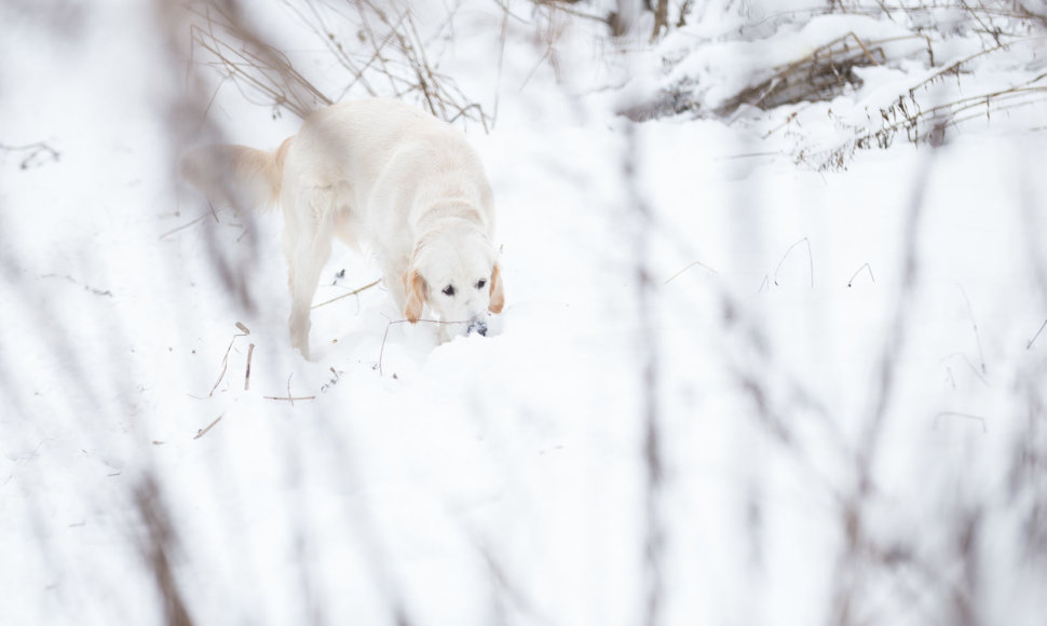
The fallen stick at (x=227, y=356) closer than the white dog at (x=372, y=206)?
yes
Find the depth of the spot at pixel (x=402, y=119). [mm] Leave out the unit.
2508
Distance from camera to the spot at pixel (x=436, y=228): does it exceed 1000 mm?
yes
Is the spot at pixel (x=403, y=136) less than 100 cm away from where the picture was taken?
no
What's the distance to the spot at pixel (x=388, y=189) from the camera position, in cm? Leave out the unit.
241.7
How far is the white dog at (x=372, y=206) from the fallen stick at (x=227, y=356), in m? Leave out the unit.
0.671
